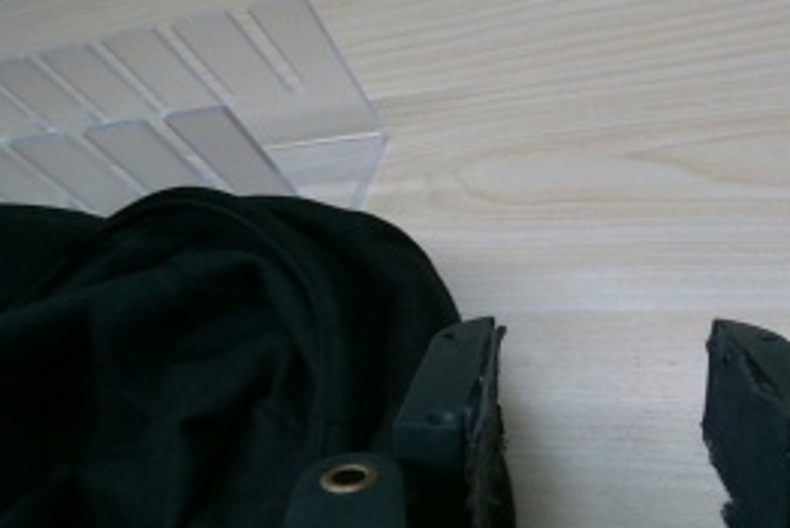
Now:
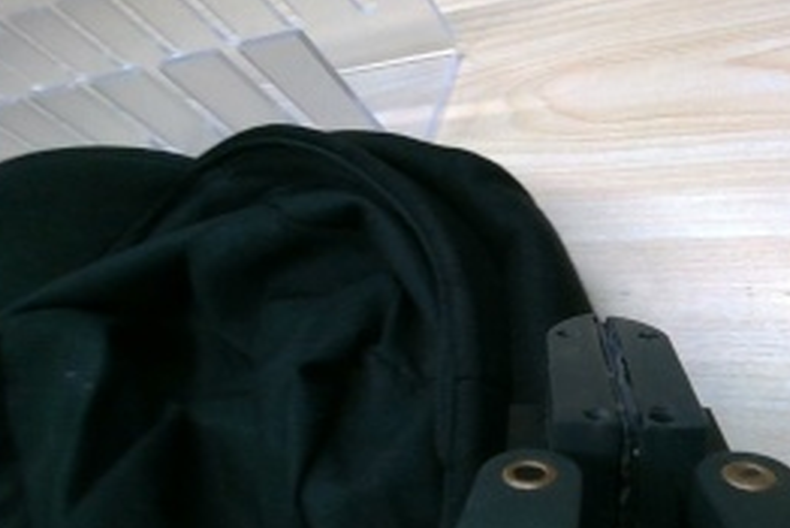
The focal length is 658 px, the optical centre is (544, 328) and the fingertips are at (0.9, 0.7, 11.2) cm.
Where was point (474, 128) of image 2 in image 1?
[394, 204]
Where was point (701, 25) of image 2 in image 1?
[604, 123]
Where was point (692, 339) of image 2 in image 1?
[584, 405]
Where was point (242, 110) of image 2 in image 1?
[166, 178]
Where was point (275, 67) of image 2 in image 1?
[201, 140]
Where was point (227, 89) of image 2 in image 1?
[152, 157]
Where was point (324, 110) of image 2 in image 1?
[247, 182]
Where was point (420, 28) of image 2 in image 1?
[348, 112]
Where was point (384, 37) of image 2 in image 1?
[313, 118]
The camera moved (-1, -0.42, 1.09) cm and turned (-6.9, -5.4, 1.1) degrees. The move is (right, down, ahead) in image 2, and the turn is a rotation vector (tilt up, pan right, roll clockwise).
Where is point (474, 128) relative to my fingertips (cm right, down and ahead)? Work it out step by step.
Match in image 1: (394, 204)
Lens distortion: small
With the camera's turn undone = (394, 204) rotated by (6.9, 5.4, -1.1) degrees = (451, 125)
Parallax in x = 451 − 474 = -23 px
Pixels from centre = 451 − 544 = -93 px
Depth = (focal length × move right − pixels from centre × move ahead) / parallax = (658 × (-1) − (-93) × 1.09) / (-23) = (-658 − (-101.37)) / (-23) = -556.63 / (-23) = 24.2 cm
Right of the camera = (x − centre x) × depth / focal length = (474 − 544) × 24.2 / 658 = -2.6 cm
Down from the camera = (y − centre y) × depth / focal length = (128 − 328) × 24.2 / 658 = -7.4 cm
From the fingertips = (right, down, depth) − fingertips = (-2.6, -7.4, 24.2) − (0.9, 0.7, 11.2) = (-3.5, -8.1, 13.0) cm
Between the fingers? no
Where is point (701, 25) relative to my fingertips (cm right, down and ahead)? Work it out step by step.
Match in image 1: (604, 123)
Lens distortion: small
With the camera's turn undone = (604, 123) rotated by (6.9, 5.4, -1.1) degrees = (667, 27)
Parallax in x = 667 − 701 = -34 px
Pixels from centre = 667 − 544 = 123 px
Depth = (focal length × move right − pixels from centre × move ahead) / parallax = (658 × (-1) − 123 × 1.09) / (-34) = (-658 − 134.07) / (-34) = -792.07 / (-34) = 23.3 cm
Right of the camera = (x − centre x) × depth / focal length = (701 − 544) × 23.3 / 658 = 5.6 cm
Down from the camera = (y − centre y) × depth / focal length = (25 − 328) × 23.3 / 658 = -10.7 cm
From the fingertips = (right, down, depth) − fingertips = (5.6, -10.7, 23.3) − (0.9, 0.7, 11.2) = (4.7, -11.4, 12.1) cm
Between the fingers? no
